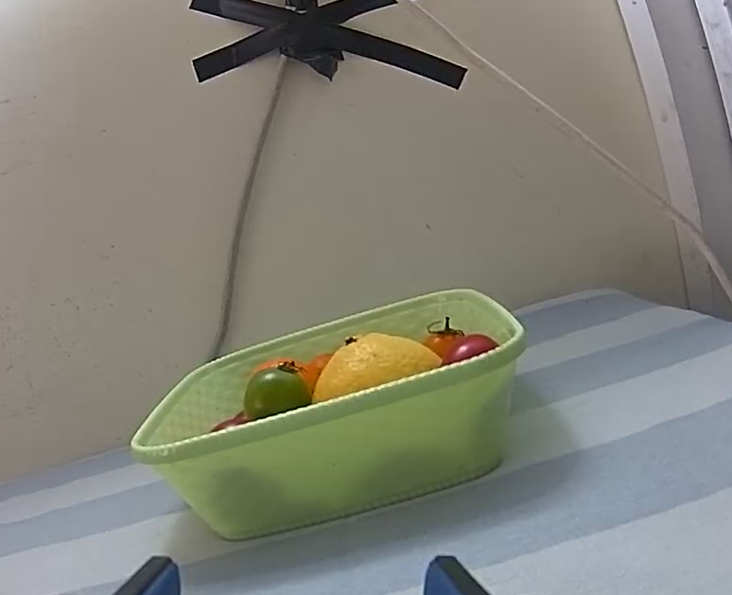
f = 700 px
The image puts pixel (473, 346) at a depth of 11.5 inches.
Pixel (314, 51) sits 20.1 inches from the camera.
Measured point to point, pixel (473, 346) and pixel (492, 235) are 11.0 inches apart.
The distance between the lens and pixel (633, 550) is 8.1 inches.
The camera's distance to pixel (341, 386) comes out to 11.5 inches.
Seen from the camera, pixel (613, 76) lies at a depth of 21.5 inches.
